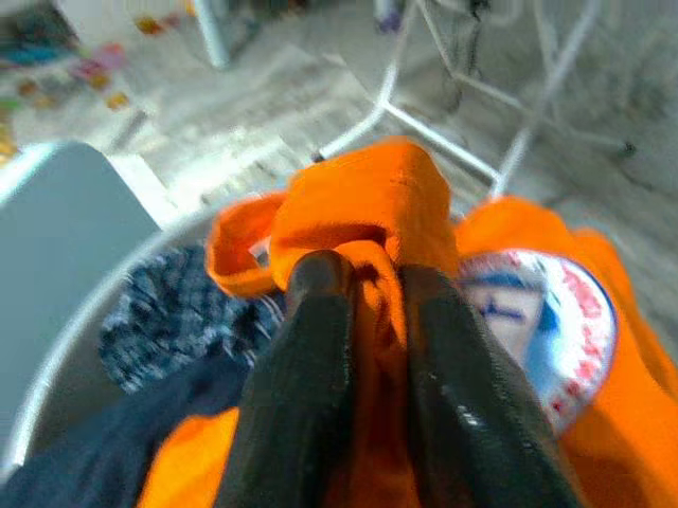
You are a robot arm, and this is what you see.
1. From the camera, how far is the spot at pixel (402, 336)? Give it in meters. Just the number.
0.073
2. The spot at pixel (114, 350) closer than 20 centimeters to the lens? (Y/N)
N
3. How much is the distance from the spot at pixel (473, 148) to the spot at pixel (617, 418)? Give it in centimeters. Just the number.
106.7
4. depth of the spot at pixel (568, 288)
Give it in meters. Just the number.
0.149
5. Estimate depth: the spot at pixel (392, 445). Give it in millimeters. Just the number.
70
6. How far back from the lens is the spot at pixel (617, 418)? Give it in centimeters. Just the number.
12.5
